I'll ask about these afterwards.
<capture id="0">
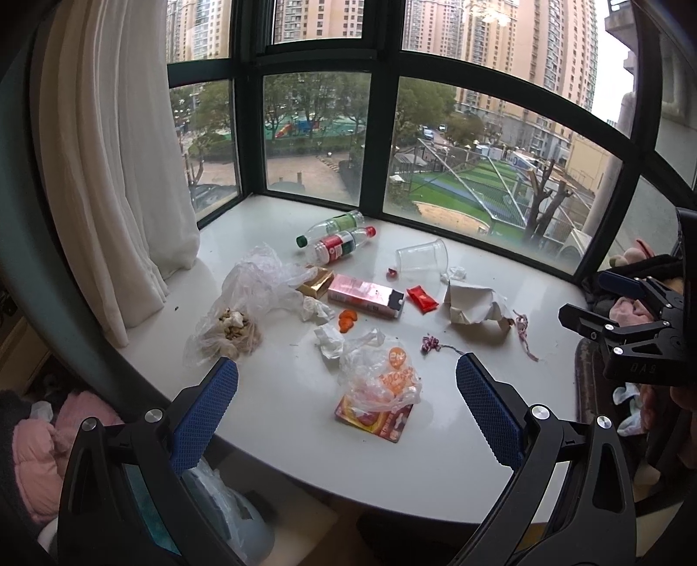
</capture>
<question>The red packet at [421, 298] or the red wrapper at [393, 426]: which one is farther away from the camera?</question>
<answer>The red packet.</answer>
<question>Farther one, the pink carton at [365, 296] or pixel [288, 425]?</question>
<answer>The pink carton at [365, 296].</answer>
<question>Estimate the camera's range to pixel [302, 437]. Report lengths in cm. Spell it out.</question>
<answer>Thirty-seven centimetres.</answer>
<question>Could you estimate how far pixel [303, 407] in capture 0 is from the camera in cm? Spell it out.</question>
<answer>Forty-one centimetres.</answer>
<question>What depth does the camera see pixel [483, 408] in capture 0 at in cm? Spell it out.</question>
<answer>Nine centimetres.</answer>
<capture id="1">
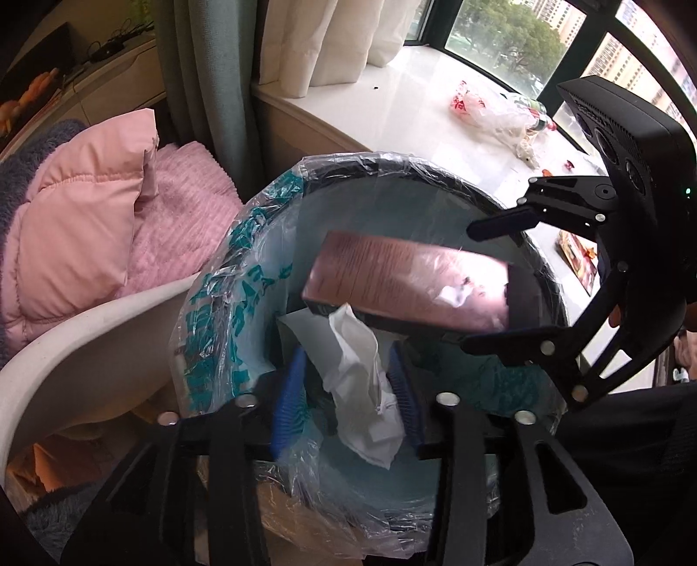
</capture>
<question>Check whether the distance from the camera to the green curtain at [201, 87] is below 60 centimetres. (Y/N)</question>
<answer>Y.</answer>
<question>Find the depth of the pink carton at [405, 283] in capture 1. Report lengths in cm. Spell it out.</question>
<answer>Sixteen centimetres.</answer>
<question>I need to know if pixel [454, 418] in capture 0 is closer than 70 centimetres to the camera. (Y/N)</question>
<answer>Y.</answer>
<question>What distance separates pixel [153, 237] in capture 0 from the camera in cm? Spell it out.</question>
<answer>Fifty-two centimetres.</answer>
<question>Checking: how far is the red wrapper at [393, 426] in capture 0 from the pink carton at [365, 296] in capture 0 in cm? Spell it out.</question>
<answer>Twenty-eight centimetres.</answer>
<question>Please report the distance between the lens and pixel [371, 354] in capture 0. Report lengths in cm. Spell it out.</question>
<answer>Fifty centimetres.</answer>
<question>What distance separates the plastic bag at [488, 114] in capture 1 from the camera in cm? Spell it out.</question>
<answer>Thirty-seven centimetres.</answer>
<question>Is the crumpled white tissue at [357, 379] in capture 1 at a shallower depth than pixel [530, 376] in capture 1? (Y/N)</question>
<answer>Y.</answer>
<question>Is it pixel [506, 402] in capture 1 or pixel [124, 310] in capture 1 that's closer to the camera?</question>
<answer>Pixel [124, 310] in capture 1.</answer>
